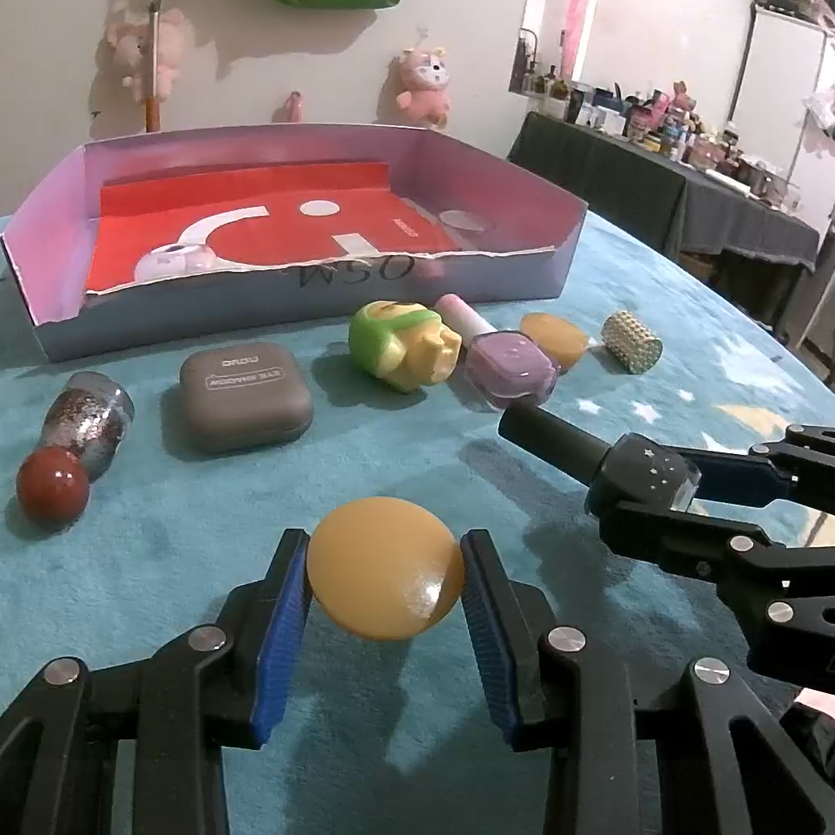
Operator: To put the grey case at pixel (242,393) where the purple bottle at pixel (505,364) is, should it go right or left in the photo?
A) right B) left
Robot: A
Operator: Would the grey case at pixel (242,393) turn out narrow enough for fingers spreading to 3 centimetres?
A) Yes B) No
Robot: B
